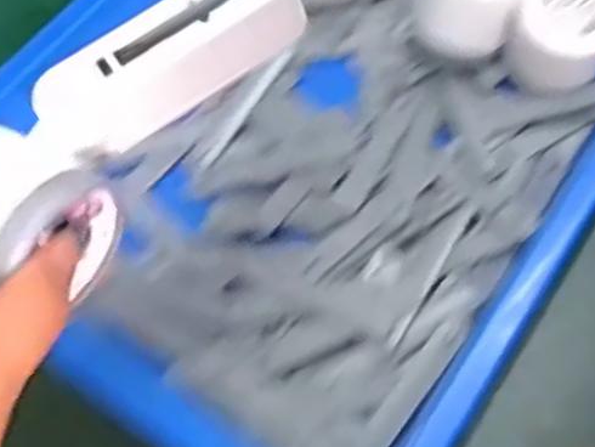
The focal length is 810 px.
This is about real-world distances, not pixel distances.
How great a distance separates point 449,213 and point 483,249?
2.7 cm

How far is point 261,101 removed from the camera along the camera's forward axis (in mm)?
484

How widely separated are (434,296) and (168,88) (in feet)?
0.581

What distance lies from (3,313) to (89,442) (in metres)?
0.151

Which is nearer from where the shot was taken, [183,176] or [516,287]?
[516,287]

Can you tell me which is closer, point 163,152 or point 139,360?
point 139,360

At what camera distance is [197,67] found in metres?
0.308

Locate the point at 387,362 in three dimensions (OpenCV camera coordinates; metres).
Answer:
(0.045, 0.067, 0.397)

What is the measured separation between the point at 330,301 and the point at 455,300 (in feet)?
0.208

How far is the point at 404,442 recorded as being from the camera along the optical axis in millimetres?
373

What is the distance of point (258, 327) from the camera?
42.2 centimetres

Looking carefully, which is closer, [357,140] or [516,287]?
[516,287]

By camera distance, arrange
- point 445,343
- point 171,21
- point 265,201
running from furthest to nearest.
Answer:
1. point 265,201
2. point 445,343
3. point 171,21

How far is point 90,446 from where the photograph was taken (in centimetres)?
39.0

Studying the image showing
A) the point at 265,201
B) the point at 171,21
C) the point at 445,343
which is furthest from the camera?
the point at 265,201

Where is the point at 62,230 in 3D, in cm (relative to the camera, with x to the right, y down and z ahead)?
(-7.9, 0.2, 28.9)

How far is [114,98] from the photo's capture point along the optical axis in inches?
12.02

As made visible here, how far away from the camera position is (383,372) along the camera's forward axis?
39.7 centimetres

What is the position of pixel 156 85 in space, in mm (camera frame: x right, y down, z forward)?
(-52, -52, 308)

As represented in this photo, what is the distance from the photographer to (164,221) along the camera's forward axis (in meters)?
0.461

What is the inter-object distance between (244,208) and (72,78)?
0.558 ft

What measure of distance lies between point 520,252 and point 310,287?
0.110 metres

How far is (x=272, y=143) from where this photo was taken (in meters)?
0.469
